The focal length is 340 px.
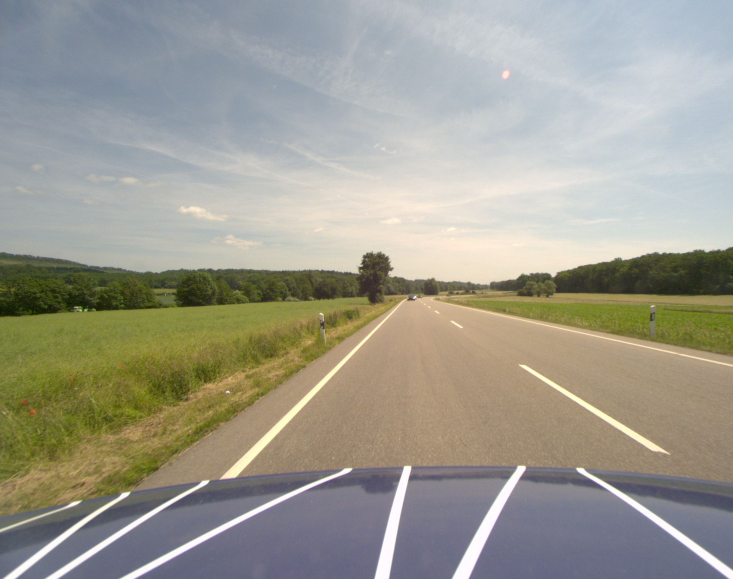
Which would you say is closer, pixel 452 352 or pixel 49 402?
pixel 49 402

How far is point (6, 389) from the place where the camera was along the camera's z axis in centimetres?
619

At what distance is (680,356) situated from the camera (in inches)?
283

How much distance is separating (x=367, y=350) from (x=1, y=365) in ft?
29.3

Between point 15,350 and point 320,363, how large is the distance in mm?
10084

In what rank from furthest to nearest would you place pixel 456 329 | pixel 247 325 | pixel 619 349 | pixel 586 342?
pixel 247 325, pixel 456 329, pixel 586 342, pixel 619 349

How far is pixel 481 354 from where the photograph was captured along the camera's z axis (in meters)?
8.67

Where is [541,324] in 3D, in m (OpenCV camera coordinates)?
(8.63, 1.72, 15.55)

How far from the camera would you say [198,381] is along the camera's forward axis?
747 centimetres

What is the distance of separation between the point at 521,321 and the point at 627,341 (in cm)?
808

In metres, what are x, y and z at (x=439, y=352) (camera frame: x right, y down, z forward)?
(2.10, 1.78, 9.31)

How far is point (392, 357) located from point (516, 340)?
16.5ft

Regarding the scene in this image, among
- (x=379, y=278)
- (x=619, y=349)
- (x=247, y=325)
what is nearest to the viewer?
(x=619, y=349)

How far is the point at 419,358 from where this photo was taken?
8545 millimetres

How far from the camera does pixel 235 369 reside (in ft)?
29.0

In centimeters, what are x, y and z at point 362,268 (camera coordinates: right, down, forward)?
(-26, -384, 6328)

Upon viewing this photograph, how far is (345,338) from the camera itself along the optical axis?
41.5 feet

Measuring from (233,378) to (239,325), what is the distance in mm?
10618

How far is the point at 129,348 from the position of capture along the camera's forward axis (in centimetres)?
1163

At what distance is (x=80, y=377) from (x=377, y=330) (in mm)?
10181

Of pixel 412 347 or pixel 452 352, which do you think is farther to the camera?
pixel 412 347

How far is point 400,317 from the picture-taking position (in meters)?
23.4

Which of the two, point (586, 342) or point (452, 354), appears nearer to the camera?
point (452, 354)
